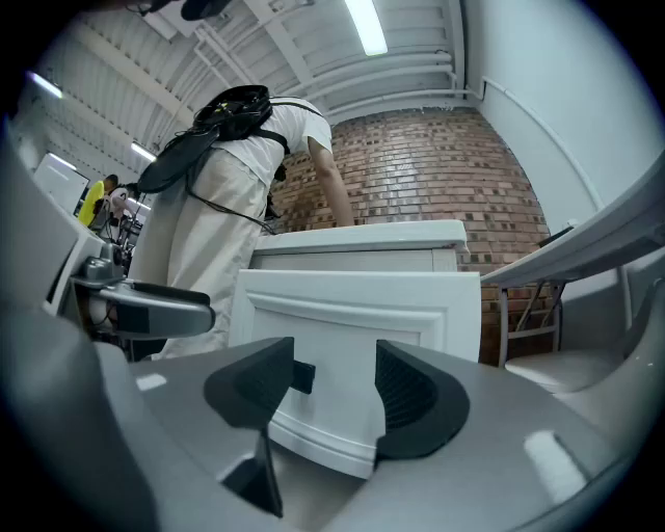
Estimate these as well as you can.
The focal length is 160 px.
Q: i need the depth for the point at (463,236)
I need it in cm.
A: 26.4 centimetres from the camera.
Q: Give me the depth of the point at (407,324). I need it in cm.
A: Close to 12.5 centimetres.
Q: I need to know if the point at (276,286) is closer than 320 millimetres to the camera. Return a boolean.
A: true
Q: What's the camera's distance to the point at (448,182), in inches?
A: Looks like 32.0 inches.
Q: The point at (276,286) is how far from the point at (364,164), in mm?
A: Looks like 1314 millimetres.
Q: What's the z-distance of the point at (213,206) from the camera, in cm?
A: The depth is 36.8 centimetres.
